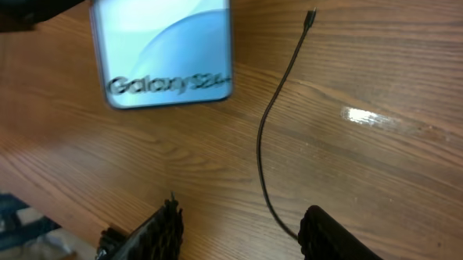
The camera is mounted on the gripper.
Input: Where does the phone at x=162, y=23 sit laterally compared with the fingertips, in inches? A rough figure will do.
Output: 2 to the left
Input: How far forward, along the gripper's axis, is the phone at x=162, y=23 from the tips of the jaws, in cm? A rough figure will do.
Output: 7
